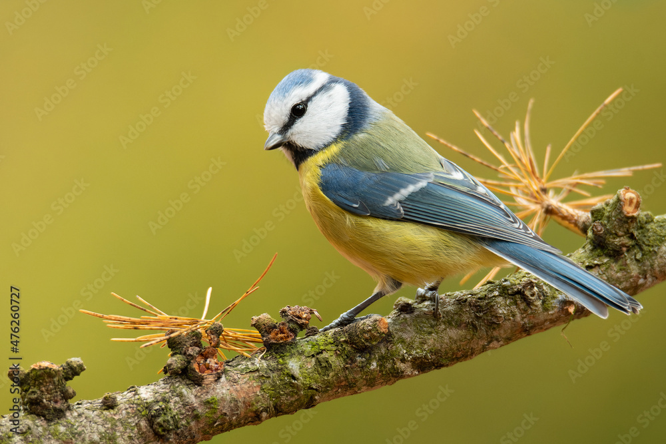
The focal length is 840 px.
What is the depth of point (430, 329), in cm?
20.3
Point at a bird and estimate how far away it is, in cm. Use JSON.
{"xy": [405, 200], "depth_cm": 22.1}
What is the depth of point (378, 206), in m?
0.219
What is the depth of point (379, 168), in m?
0.229
